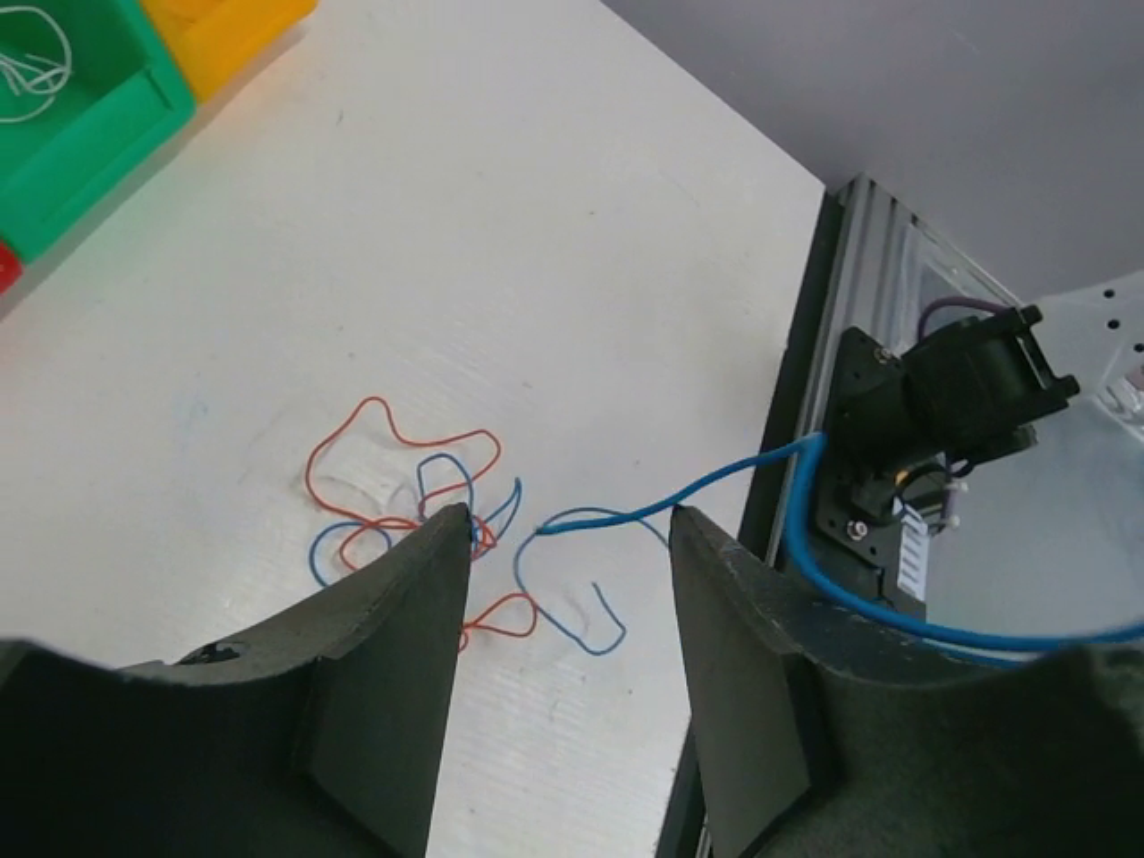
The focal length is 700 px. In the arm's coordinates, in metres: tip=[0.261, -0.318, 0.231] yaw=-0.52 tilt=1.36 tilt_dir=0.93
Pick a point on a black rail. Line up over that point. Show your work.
Black rail: at (798, 365)
Going straight down, the gripper lands at: (351, 655)
Error right in the picture ≈ 0.309 m
Error up in the picture ≈ 0.240 m
Picture right, in the arm's axes = (cos(yaw), sin(yaw)) = (cos(-0.52), sin(-0.52)) = (0.868, -0.497)
Picture up, in the arm's axes = (-sin(yaw), cos(yaw)) = (0.497, 0.868)
Move = error right × picture right + error up × picture up = 0.309 × (0.868, -0.497) + 0.240 × (0.497, 0.868) = (0.387, 0.055) m
New position = tip + move = (0.261, -0.318) + (0.387, 0.055) = (0.648, -0.263) m
Length of the move = √(0.387² + 0.055²) = 0.391 m
Lined up already (within 0.02 m)? 0.391 ≥ 0.02, so no
